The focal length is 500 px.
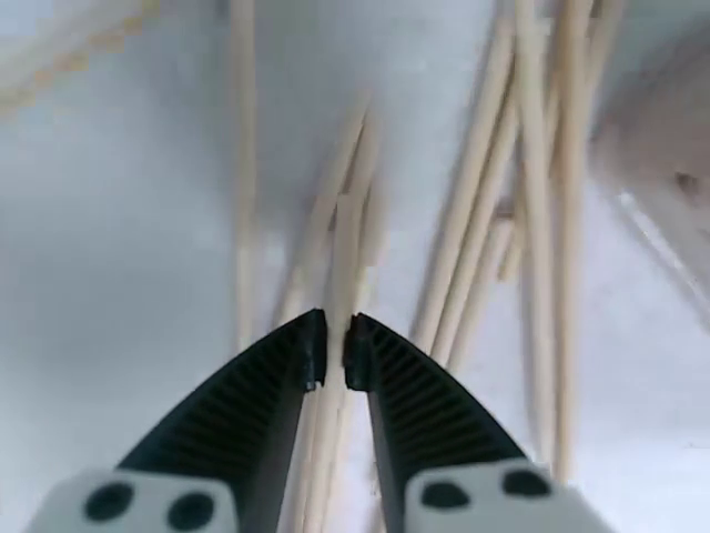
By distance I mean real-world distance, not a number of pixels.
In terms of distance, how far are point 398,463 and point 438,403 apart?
0.02m

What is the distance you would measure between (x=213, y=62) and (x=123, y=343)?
3.49 inches

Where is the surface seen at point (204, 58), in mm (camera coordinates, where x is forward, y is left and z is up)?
(134, 38, 53)

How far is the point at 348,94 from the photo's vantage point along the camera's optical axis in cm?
13.6

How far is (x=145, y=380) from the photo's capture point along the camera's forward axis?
16.1 cm

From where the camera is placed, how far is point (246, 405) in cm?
9.8

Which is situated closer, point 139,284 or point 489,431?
point 489,431

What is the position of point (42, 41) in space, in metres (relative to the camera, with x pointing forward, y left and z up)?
(0.133, 0.081, 0.057)

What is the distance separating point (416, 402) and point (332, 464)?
0.08m

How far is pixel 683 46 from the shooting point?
0.433 feet

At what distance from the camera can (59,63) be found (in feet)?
0.44

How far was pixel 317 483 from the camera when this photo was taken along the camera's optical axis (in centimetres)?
17.2

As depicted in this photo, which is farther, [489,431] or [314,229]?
[314,229]

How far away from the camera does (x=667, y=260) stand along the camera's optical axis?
0.487ft

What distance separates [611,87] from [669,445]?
0.385ft

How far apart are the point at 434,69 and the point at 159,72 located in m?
0.07

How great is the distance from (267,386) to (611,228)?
0.352ft

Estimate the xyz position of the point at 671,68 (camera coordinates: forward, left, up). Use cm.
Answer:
(13.3, -8.5, 5.1)

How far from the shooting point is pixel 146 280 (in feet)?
0.50

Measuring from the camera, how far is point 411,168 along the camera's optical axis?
0.14 meters

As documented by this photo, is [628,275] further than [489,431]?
Yes
